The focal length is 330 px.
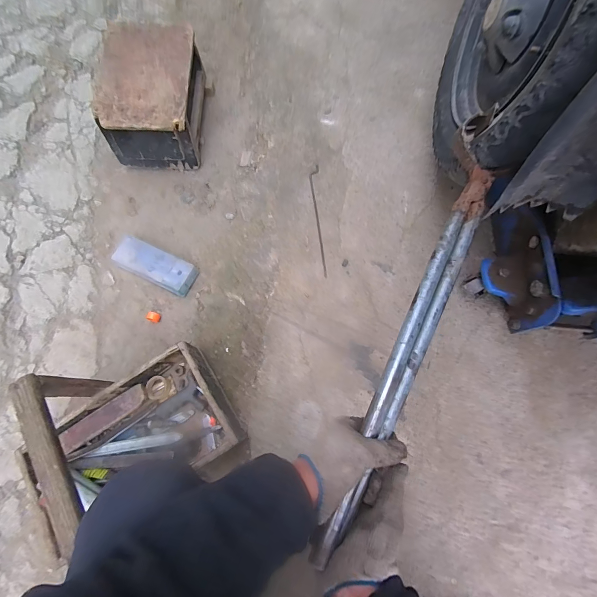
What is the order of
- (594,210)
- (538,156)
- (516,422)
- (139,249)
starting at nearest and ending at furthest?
(538,156) → (594,210) → (516,422) → (139,249)

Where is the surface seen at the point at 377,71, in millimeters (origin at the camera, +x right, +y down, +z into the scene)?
(226, -646, 925)

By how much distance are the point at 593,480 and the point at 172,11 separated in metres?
1.699

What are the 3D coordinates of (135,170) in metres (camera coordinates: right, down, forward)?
(-0.456, -0.359, 0.911)

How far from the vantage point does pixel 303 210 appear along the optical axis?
810mm

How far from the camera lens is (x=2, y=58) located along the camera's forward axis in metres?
1.005

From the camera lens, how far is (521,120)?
1.375ft

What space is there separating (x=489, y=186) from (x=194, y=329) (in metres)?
0.667

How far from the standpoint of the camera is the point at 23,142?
3.048 feet

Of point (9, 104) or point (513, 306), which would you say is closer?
point (513, 306)

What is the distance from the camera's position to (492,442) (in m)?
0.663

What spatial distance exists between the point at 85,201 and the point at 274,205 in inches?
20.73

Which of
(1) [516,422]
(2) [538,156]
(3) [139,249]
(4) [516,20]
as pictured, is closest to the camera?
(2) [538,156]

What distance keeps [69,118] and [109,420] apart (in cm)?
86.6

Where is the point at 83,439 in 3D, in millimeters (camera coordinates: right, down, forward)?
(-448, 294, 677)

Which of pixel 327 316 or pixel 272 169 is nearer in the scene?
pixel 327 316

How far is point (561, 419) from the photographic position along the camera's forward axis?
0.671m

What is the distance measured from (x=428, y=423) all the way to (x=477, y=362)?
17.2 centimetres

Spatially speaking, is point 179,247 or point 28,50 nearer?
point 179,247

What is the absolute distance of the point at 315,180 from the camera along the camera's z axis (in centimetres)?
83.1

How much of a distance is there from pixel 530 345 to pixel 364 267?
1.303 ft

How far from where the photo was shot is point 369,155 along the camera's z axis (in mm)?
841

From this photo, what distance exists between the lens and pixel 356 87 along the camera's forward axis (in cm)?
91.2
